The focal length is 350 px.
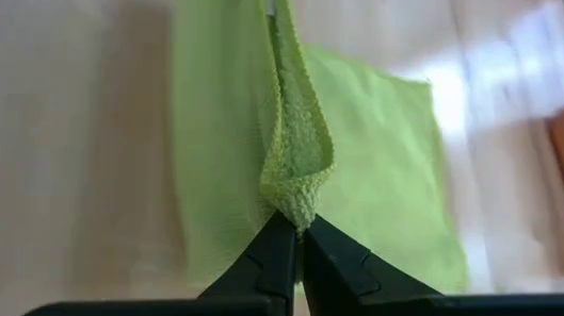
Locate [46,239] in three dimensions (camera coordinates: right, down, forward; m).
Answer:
(-0.093, 0.032, 0.132)

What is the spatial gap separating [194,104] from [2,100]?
79mm

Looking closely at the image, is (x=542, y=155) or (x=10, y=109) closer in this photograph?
(x=10, y=109)

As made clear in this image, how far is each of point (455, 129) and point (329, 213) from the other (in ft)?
0.53

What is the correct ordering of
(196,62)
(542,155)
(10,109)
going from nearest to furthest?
(10,109) < (196,62) < (542,155)

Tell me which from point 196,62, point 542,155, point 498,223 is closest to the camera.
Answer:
point 196,62

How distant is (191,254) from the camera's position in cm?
15.8

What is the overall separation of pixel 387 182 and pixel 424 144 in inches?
2.25

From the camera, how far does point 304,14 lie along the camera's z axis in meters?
0.24

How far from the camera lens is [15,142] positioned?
13.6 cm

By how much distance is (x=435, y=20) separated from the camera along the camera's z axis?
0.33 meters

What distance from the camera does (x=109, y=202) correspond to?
0.484ft

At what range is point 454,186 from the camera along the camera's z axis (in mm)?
275

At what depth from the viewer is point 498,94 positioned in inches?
14.01

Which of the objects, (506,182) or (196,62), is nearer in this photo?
(196,62)

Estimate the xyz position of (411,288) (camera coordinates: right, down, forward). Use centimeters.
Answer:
(2.3, 2.3, 6.2)

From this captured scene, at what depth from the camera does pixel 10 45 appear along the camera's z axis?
14.4 cm

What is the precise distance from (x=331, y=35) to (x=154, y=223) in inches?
6.98

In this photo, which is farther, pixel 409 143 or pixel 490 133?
pixel 490 133

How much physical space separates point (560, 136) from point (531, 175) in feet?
0.32

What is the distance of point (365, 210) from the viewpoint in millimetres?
220

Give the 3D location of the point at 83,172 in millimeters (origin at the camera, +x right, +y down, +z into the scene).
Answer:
(-85, 6, 146)

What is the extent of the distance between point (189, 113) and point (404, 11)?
0.23 meters
